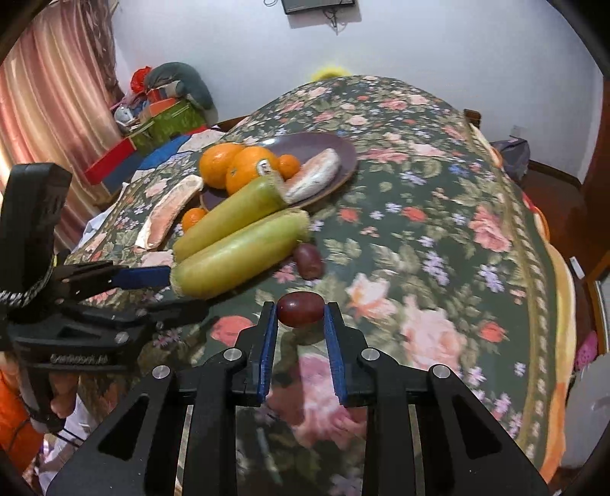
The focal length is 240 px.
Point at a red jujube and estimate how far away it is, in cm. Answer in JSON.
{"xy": [300, 309], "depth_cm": 11.7}
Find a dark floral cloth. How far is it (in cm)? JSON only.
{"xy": [439, 237], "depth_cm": 17.8}
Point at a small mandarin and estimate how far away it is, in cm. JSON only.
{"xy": [289, 166], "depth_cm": 24.3}
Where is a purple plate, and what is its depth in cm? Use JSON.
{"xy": [347, 150], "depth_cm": 26.1}
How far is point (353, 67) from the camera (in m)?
1.04
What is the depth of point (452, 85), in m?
0.90
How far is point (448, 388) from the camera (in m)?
0.05
